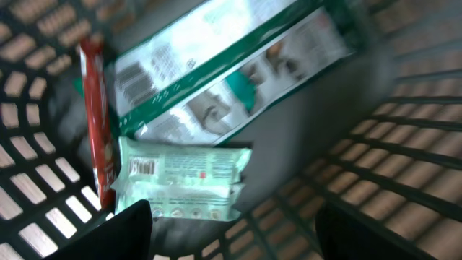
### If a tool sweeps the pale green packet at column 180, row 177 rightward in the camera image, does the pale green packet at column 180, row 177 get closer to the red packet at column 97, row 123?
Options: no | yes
no

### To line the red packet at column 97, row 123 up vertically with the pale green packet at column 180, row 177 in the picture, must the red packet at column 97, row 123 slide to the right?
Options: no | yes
yes

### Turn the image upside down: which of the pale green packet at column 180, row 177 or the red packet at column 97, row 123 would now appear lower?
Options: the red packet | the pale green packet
the red packet

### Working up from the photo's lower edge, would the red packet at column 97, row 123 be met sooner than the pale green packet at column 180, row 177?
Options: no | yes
no

